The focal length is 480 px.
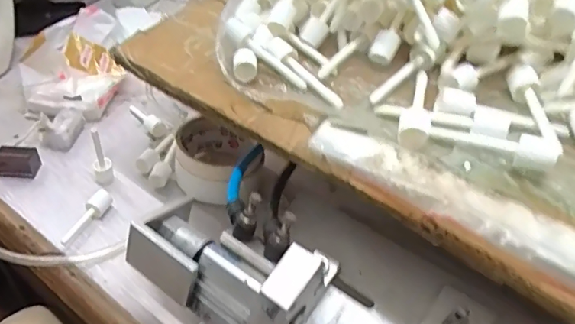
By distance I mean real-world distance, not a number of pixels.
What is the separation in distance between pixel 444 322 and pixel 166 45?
1.003ft

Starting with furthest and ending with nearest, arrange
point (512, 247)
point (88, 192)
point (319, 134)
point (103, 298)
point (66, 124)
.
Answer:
point (66, 124), point (88, 192), point (103, 298), point (319, 134), point (512, 247)

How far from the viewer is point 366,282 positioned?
34.9 cm

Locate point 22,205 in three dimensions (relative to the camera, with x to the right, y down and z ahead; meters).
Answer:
(-0.261, 0.042, 0.436)

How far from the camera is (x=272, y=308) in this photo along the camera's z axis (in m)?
0.279

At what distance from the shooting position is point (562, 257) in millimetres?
256

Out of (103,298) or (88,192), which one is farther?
(88,192)

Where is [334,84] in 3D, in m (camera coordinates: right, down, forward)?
(0.035, -0.059, 0.378)

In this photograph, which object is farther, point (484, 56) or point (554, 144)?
point (484, 56)

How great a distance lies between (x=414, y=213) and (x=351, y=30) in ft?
0.609

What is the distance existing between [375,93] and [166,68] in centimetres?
17.0

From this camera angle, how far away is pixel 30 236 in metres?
0.400

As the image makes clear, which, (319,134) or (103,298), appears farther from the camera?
(103,298)

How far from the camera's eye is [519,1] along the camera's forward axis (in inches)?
13.77

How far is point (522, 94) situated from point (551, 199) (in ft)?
0.292

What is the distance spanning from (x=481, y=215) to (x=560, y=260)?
0.040 meters

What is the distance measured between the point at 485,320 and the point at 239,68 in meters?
0.244

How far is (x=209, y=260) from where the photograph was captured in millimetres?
301

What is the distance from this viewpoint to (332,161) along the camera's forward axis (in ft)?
1.009

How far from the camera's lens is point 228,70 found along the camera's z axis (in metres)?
0.358

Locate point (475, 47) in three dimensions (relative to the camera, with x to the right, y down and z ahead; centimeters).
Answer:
(14.0, -8.6, 39.0)

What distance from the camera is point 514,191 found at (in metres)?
0.301

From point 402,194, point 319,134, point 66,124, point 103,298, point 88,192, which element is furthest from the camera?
point 66,124
